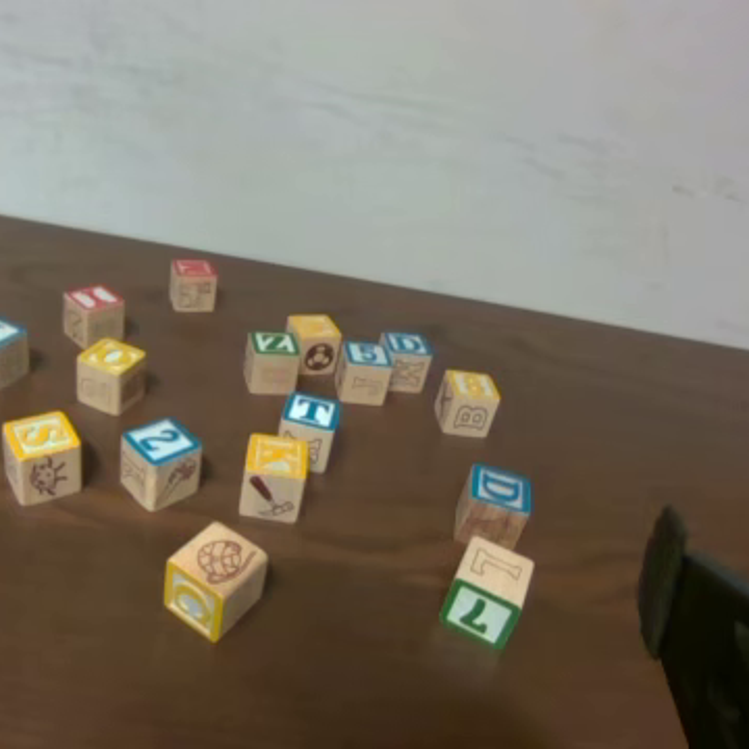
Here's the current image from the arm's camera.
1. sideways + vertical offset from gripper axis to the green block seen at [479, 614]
77 millimeters right, 147 millimeters down
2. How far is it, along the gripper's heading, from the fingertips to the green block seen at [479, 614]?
approximately 152 millimeters
